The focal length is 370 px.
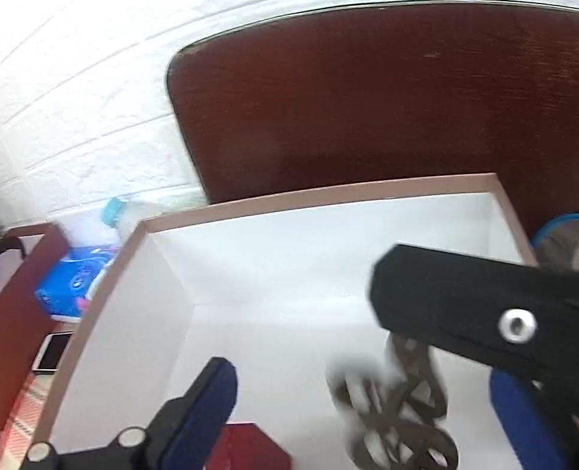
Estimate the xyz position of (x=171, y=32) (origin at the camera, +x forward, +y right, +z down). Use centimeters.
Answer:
(24.9, -10.1, -15.8)

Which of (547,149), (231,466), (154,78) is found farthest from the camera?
(154,78)

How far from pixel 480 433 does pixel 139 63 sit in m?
0.379

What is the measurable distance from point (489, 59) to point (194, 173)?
0.829ft

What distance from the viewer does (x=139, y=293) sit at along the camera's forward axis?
0.282m

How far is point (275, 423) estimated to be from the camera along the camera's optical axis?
237 millimetres

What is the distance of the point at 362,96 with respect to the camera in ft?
0.759

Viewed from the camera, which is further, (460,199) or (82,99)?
(82,99)

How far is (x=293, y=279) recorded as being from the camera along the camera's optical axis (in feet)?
0.977

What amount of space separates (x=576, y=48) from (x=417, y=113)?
124mm

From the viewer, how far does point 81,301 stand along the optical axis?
35.1 cm

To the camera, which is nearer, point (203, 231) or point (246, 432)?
point (246, 432)

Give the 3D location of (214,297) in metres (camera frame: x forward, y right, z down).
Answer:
(0.327, -0.070, 0.055)

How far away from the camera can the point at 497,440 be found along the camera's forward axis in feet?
0.582

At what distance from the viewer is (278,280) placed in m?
0.301

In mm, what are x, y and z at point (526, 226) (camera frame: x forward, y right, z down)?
(248, 186, -10)

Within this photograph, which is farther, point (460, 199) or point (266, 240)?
point (266, 240)

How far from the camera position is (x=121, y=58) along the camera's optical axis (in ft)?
0.882

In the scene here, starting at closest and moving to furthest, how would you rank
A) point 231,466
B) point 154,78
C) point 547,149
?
point 231,466 < point 547,149 < point 154,78

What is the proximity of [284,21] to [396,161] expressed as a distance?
0.420ft

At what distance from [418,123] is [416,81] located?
30 millimetres

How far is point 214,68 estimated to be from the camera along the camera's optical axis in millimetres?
247

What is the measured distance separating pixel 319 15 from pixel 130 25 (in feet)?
0.535
